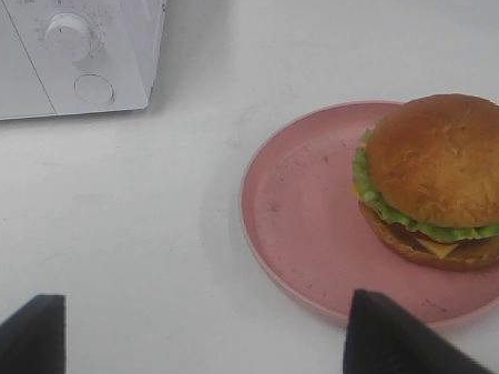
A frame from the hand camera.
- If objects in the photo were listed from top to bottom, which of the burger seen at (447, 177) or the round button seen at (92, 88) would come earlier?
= the round button
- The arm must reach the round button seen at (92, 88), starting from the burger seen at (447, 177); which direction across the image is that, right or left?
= left
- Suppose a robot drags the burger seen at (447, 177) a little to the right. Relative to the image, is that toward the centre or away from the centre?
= away from the centre
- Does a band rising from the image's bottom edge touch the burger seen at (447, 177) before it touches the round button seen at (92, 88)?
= yes
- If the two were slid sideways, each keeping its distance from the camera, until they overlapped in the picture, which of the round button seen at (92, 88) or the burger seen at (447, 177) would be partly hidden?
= the round button
